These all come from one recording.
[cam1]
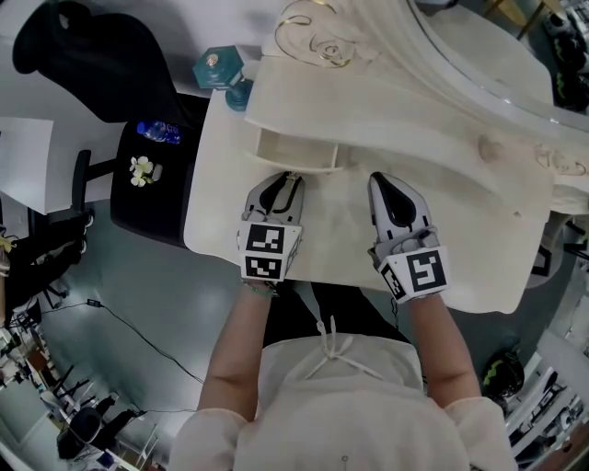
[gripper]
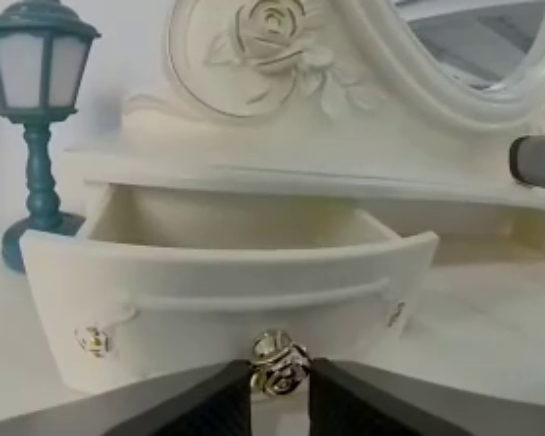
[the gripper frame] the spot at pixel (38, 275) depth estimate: 3.4 in
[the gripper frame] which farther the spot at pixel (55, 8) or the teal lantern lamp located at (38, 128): the teal lantern lamp located at (38, 128)
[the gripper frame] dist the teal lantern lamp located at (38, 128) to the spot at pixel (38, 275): 5.2 in
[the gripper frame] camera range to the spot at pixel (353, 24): 9.4 in
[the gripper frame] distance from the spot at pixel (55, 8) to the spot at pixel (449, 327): 13.6 in
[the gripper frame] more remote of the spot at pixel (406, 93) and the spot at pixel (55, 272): the spot at pixel (406, 93)
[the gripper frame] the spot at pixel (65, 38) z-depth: 5.5 in
